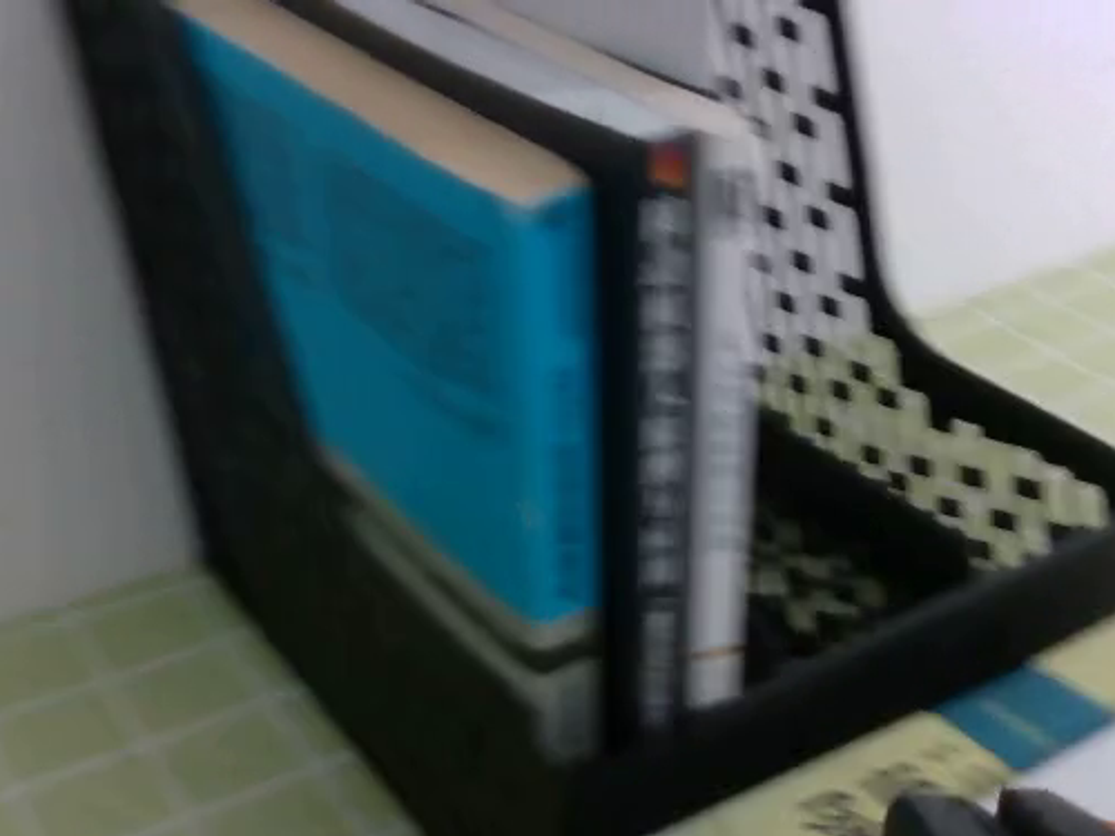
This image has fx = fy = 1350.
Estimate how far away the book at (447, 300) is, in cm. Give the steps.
True size: about 17.0 cm
Edge pixels: (368, 56), (560, 646)
Apparent size = sqrt((560 - 368)^2 + (646 - 56)^2) = 620 px
Distance = focal length * true size / apparent size = 1350 * 17.0 / 620 = 37.0 cm
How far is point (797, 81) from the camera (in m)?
0.546
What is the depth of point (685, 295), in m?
0.320
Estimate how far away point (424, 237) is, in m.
0.340
